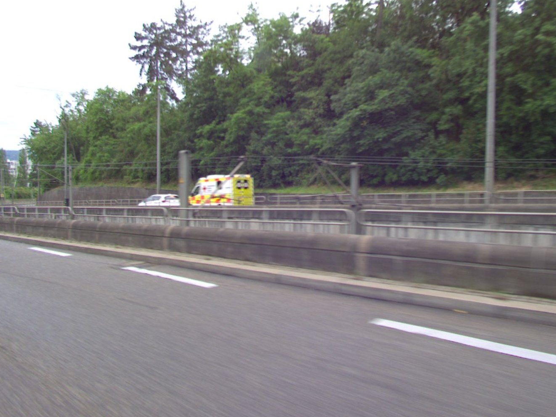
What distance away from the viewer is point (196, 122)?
4216cm

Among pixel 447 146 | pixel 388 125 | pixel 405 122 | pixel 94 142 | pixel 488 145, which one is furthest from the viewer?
pixel 94 142

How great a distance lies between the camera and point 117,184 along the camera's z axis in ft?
173

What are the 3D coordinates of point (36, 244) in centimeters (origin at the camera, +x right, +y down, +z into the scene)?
(-765, 110, 1356)

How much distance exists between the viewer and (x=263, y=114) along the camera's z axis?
3603 centimetres

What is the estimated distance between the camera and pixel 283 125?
120 feet

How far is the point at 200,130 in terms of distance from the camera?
37.6 meters

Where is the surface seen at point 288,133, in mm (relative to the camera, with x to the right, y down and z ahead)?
(973, -6511, 37186)

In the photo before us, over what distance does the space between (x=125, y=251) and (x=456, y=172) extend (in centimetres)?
2007

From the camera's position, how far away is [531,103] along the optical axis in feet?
65.2

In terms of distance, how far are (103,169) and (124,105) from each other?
1303cm

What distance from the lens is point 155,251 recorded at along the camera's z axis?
982cm

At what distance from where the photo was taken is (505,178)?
22609 millimetres

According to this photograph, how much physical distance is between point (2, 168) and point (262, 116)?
141 feet

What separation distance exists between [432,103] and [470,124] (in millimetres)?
3894

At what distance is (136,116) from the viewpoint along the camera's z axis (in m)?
50.6

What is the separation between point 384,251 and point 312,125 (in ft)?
90.7

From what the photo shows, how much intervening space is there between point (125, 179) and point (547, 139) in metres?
45.9

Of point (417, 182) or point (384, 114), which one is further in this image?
point (384, 114)

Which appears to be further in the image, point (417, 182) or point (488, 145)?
point (417, 182)

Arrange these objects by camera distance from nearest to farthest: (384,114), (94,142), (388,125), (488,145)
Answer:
(488,145) → (388,125) → (384,114) → (94,142)

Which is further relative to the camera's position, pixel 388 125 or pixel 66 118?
pixel 66 118

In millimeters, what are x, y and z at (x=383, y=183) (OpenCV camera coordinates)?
(6994, -1638, 27613)
